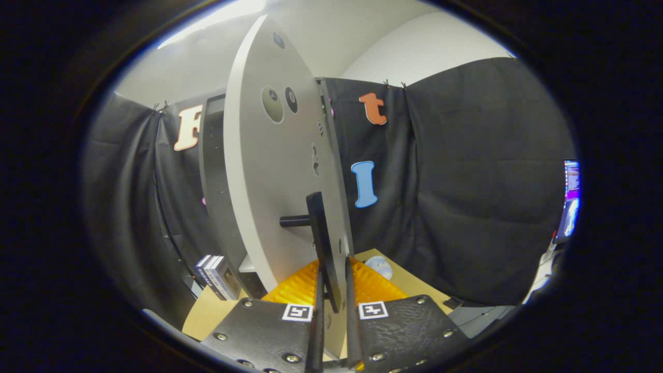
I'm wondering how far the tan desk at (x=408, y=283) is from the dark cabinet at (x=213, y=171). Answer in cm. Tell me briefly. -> Approximately 97.8 cm.
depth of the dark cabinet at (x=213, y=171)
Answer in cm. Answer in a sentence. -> It's 41.3 cm away.
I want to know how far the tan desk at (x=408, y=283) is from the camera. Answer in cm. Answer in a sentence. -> That's 67.8 cm.
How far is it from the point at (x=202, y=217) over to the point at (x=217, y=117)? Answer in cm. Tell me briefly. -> Looks like 66.9 cm.
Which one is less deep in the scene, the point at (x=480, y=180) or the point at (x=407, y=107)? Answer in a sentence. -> The point at (x=480, y=180) is the nearer one.
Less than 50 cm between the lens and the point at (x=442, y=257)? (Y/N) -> N
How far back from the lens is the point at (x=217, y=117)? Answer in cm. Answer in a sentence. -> That's 40.4 cm.
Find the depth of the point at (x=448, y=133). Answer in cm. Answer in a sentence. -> It's roughly 87.2 cm from the lens.
